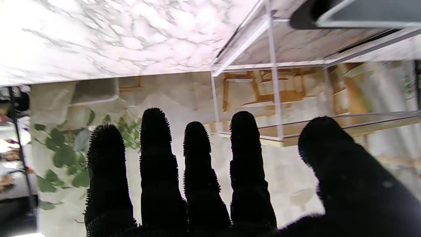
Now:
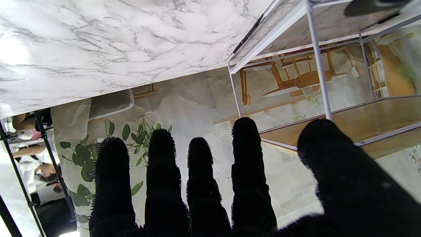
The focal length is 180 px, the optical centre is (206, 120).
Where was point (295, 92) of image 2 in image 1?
[270, 106]
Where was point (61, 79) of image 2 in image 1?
[56, 53]
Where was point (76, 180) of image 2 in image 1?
[45, 165]
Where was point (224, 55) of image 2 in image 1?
[208, 58]
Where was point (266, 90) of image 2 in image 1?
[245, 101]
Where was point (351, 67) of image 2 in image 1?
[320, 92]
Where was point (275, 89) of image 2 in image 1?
[253, 101]
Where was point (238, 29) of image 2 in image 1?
[220, 34]
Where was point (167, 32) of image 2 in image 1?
[161, 24]
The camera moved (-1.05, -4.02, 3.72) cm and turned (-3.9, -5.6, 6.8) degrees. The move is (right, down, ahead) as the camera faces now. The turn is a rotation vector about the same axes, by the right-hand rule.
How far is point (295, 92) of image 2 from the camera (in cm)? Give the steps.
In image 1: (270, 106)
Lens distortion: small
Corrected for the turn = (270, 106) rotated by (3.9, 5.6, -6.8) degrees = (288, 84)
Shift in y = 84 − 92 = -8 px, too small to triangulate
Depth by eye ≈ 74.9 cm
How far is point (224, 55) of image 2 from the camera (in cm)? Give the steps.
In image 1: (208, 58)
Lens distortion: small
Corrected for the turn = (208, 58) rotated by (3.9, 5.6, -6.8) degrees = (218, 43)
Shift in y = 43 − 55 = -12 px
Pixels from centre = 43 − 120 = -77 px
Depth = (focal length × move down − pixels from centre × move ahead) / shift = (180 × (-4.02) − (-77) × 3.72) / (-12) = (-723.6 − (-286.44)) / (-12) = -437.16 / (-12) = 36.4 cm
